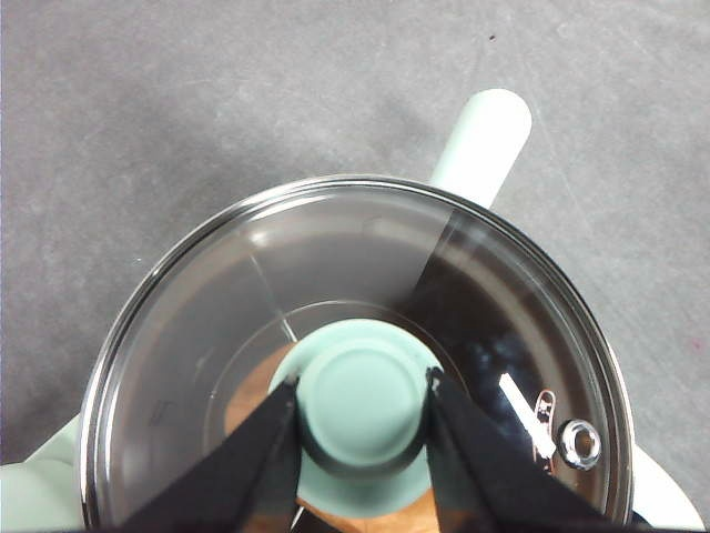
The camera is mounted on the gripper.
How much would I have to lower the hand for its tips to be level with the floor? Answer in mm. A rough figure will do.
The tips are 177 millimeters up.

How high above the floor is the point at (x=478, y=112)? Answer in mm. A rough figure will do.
It's 119 millimeters up.

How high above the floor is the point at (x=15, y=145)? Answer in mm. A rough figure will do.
It's 0 millimeters up.

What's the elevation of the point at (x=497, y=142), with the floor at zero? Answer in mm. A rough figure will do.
Its height is 121 millimeters.

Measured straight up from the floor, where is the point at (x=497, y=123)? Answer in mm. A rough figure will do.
It's 122 millimeters up.

